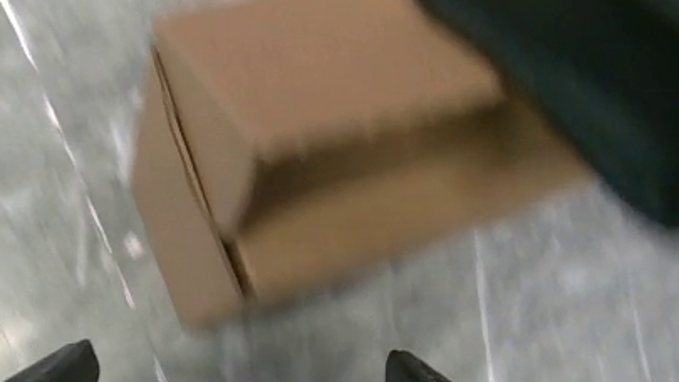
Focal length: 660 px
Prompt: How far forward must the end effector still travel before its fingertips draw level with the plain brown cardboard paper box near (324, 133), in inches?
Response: Approximately 0.7in.

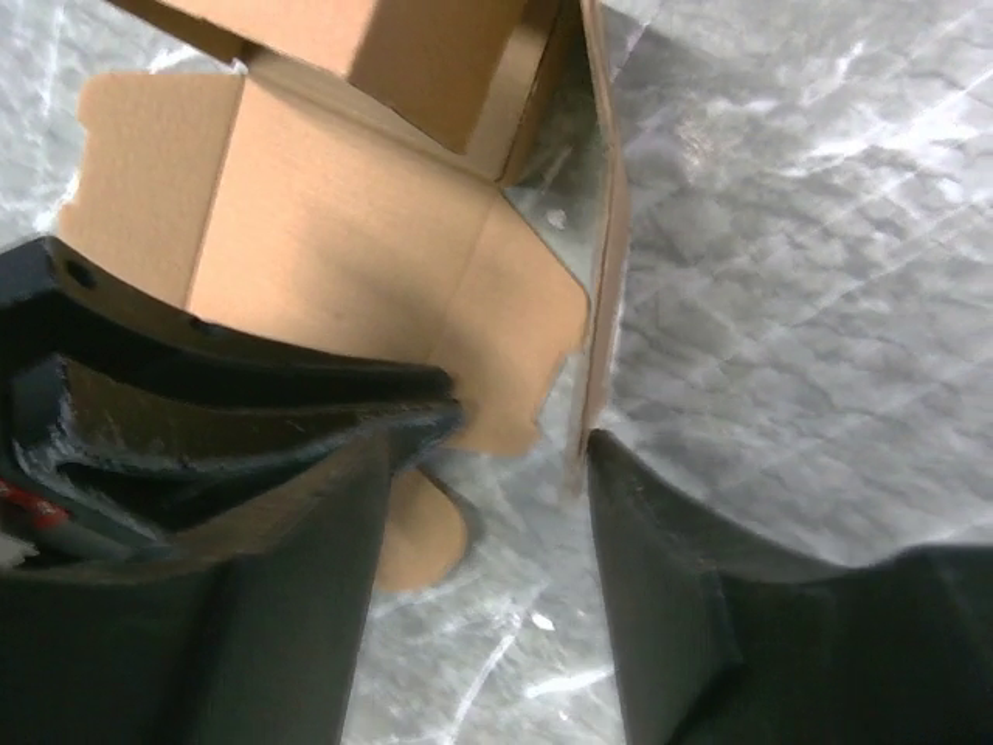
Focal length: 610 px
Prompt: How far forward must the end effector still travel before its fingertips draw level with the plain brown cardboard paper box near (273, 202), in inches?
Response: Approximately 4.4in.

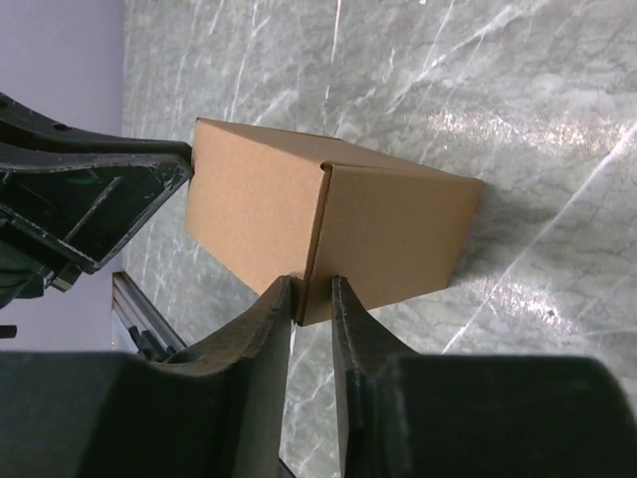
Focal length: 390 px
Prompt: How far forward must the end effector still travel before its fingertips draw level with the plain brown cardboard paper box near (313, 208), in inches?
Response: Approximately 0.4in.

